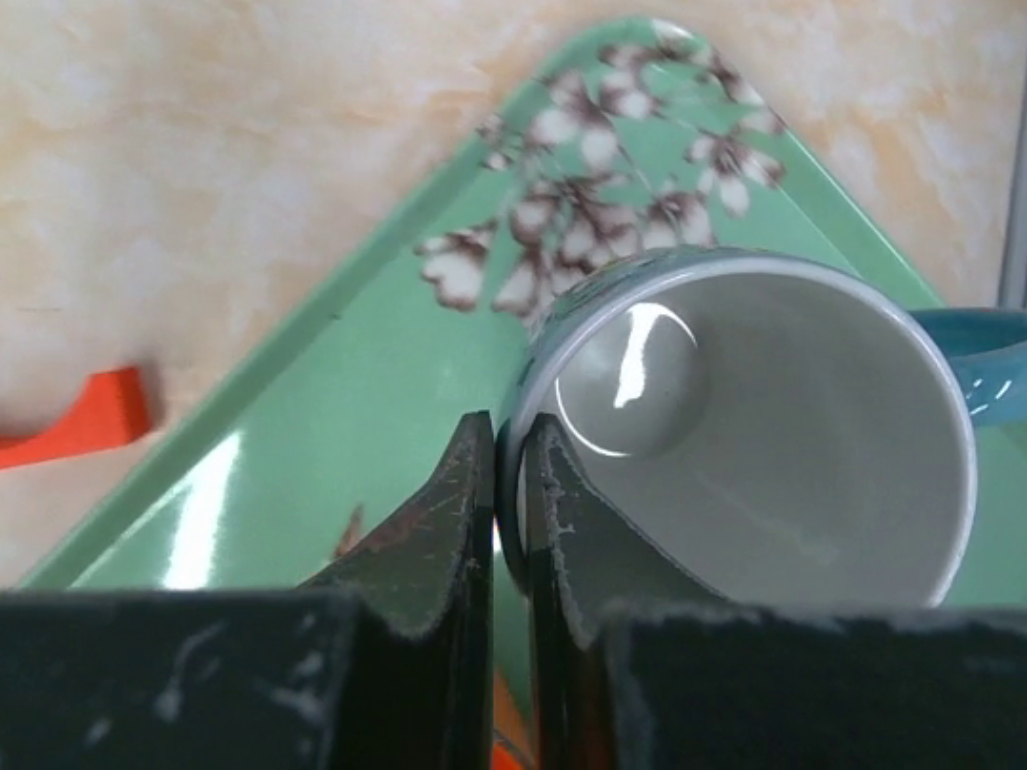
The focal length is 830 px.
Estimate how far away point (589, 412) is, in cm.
20.4
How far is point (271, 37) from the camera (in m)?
0.292
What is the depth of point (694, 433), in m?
0.206
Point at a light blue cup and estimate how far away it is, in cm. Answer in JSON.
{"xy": [772, 403], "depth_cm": 18.3}
